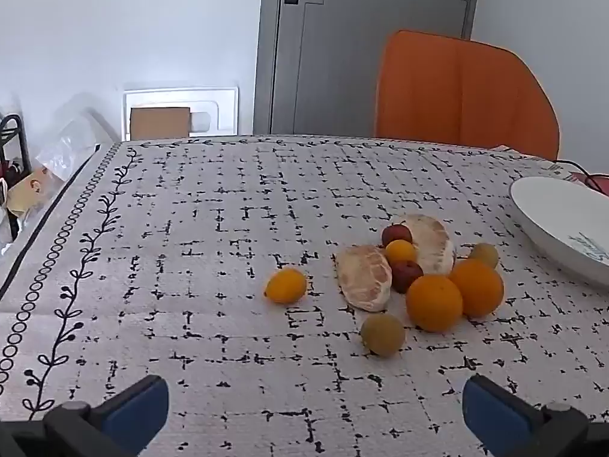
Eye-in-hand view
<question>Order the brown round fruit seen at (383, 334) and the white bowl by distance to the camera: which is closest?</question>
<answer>The brown round fruit</answer>
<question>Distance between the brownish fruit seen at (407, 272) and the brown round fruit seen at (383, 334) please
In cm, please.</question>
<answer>7 cm</answer>
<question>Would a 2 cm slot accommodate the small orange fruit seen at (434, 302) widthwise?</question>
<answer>No</answer>
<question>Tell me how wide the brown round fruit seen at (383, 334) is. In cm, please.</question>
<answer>3 cm</answer>
